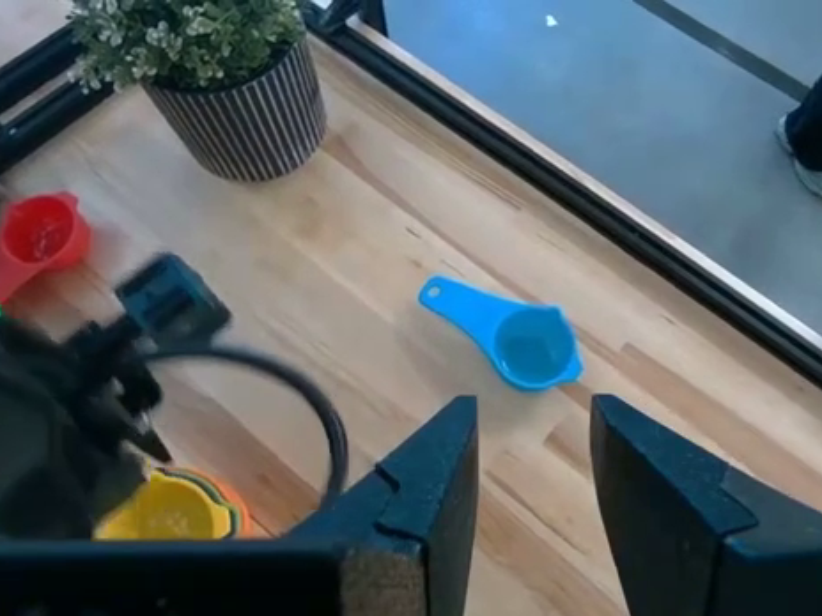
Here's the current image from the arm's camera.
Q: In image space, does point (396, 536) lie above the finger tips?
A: no
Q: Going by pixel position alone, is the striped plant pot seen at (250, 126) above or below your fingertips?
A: above
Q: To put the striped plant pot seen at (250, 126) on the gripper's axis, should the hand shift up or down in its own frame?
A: up
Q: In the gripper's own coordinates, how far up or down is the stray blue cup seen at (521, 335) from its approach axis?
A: down by 11.6 cm
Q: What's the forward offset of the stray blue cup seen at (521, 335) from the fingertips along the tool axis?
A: 32.8 cm
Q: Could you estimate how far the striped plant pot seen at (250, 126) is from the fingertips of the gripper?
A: 43.1 cm
